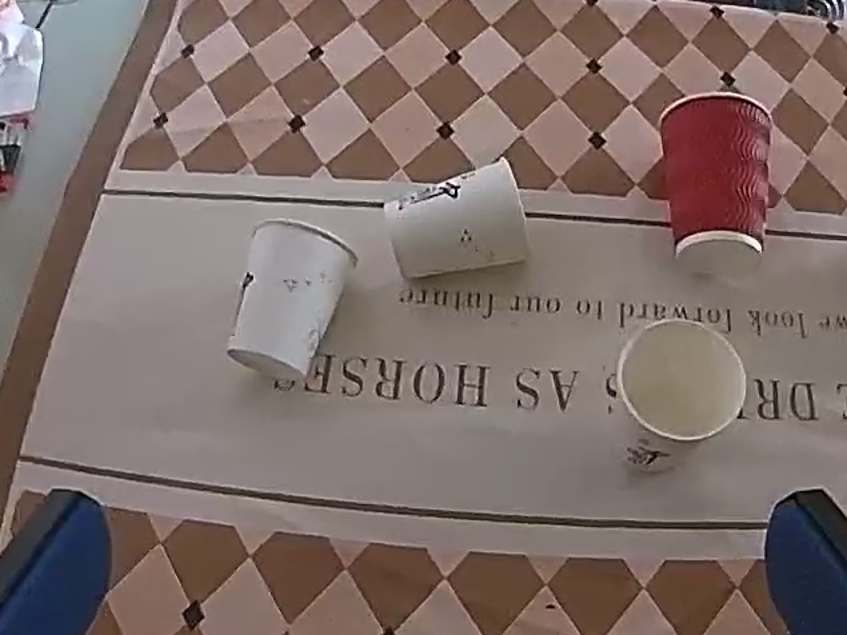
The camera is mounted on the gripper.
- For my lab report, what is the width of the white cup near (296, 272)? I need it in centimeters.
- It measures about 6.3 cm.
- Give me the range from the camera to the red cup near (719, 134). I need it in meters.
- 0.557 m from the camera.
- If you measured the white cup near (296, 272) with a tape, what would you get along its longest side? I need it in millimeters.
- Best guess, 99 mm.
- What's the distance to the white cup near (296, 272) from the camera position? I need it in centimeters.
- Roughly 52.3 cm from the viewpoint.
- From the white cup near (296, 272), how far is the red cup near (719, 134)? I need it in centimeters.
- Somewhere around 31.0 cm.
